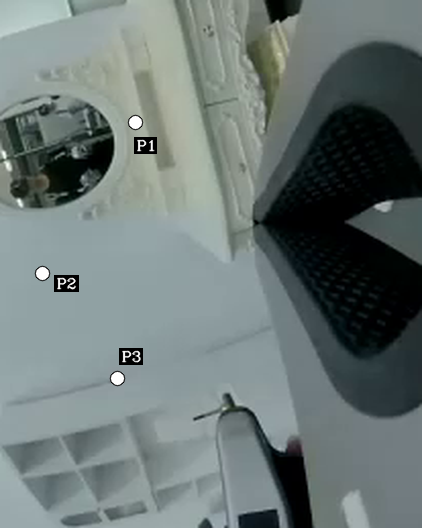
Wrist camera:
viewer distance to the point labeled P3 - 145.3cm.
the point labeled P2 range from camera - 114.2cm.
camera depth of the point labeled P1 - 105.9cm.
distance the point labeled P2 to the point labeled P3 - 65.3cm.
